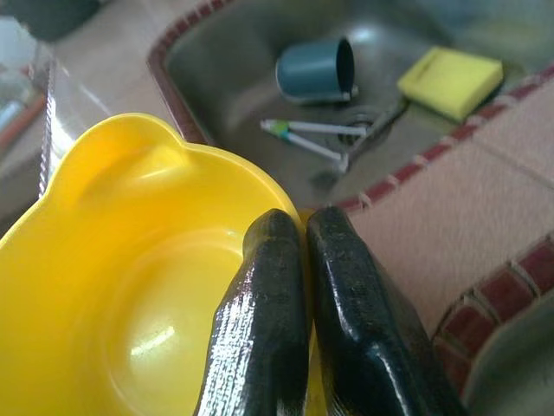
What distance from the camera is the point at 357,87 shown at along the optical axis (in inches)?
18.78

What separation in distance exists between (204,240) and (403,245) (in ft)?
0.307

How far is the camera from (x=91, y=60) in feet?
1.651

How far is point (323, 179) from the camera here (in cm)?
41.8

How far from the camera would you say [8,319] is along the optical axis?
0.134 m

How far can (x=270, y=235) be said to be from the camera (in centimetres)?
7.9

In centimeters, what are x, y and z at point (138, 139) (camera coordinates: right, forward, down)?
(-5.6, 14.2, -2.6)

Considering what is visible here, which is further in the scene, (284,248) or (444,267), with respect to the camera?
(444,267)

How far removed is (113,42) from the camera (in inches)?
20.07

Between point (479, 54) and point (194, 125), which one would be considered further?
point (479, 54)

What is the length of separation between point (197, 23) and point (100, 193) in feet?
1.291

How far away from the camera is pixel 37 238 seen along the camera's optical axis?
0.457 ft

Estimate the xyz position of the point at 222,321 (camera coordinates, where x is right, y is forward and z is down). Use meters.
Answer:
(-0.010, 0.062, 0.021)

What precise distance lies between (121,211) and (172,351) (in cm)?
6.4

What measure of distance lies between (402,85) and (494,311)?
35.6cm

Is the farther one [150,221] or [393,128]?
[393,128]

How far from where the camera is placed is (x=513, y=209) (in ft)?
0.514

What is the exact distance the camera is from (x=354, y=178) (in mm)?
400

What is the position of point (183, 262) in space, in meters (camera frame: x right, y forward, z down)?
(-0.042, 0.157, 0.026)

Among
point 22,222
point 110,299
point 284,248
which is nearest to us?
point 284,248

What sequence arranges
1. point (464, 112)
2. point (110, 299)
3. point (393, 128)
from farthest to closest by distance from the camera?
point (393, 128) > point (464, 112) > point (110, 299)

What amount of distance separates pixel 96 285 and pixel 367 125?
37.8 centimetres

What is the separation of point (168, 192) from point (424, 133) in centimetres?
34.0
